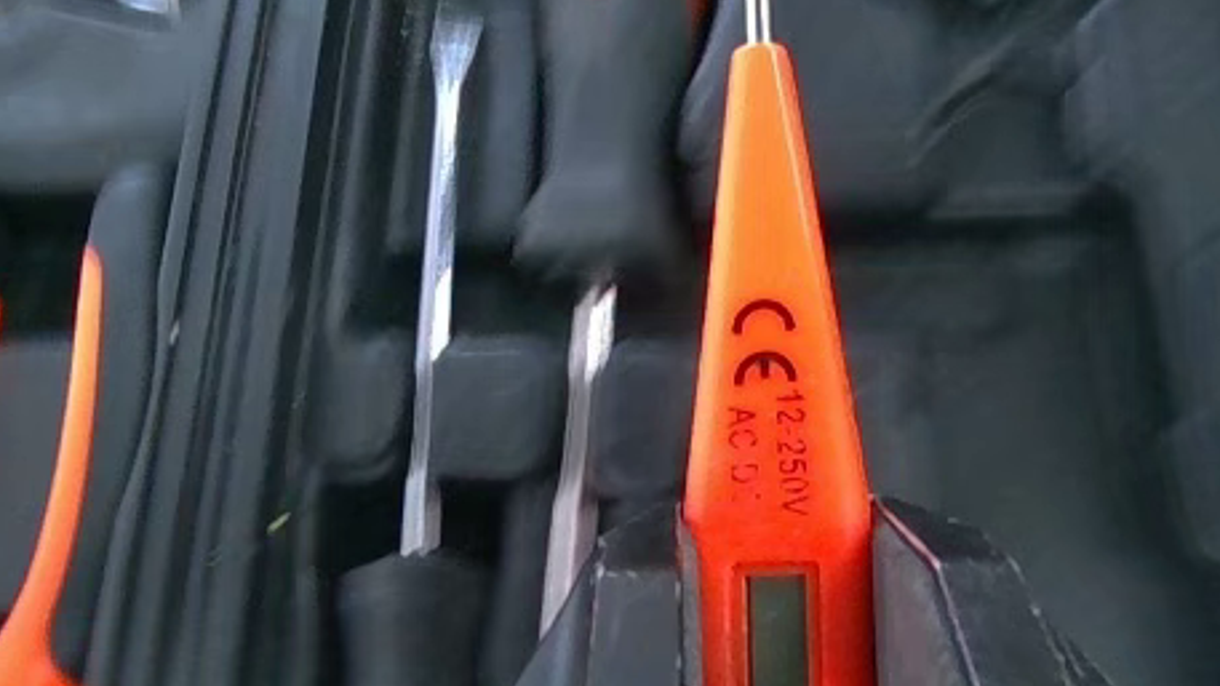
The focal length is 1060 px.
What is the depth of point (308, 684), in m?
0.141
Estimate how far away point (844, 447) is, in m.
0.094
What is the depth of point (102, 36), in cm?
17.5
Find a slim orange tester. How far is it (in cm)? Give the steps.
Position in the image: (754, 318)
Edge pixels: (683, 494), (867, 485)
Apparent span = √((867 - 683)² + (494 - 485)²) = 184 px
Physical span ≈ 1.6 cm
Depth = focal length · physical span / apparent span = 1060 · 1.6 / 184 = 9.2 cm
